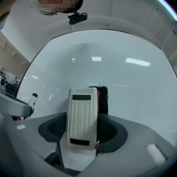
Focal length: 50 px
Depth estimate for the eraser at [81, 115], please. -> 7.7 centimeters.
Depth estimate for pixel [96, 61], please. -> 15.4 centimeters.
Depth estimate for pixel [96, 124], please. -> 7.3 centimeters.
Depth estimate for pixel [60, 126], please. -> 6.1 centimeters.
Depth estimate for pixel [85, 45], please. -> 19.2 centimeters.
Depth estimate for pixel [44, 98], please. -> 13.0 centimeters.
